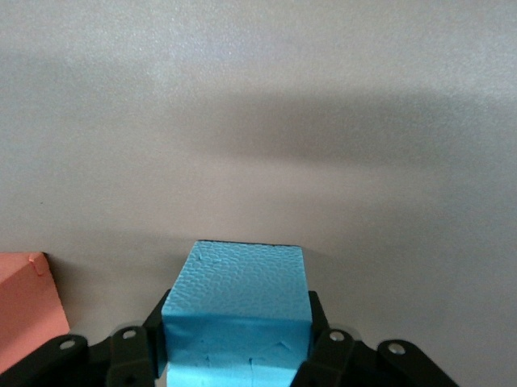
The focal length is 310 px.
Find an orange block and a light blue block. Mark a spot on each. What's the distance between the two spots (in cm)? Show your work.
Orange block: at (33, 318), depth ≈ 17.2 cm
Light blue block: at (236, 312), depth ≈ 12.6 cm
Gap across the image ≈ 11.8 cm
Depth gap = 17.2 - 12.6 = 4.6 cm
Straight-line distance = sqrt(gap across the image^2 + depth gap^2) = sqrt(11.8^2 + 4.6^2) = 12.7 cm
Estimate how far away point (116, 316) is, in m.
0.196
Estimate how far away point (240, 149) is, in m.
0.156
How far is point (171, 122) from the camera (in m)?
0.153
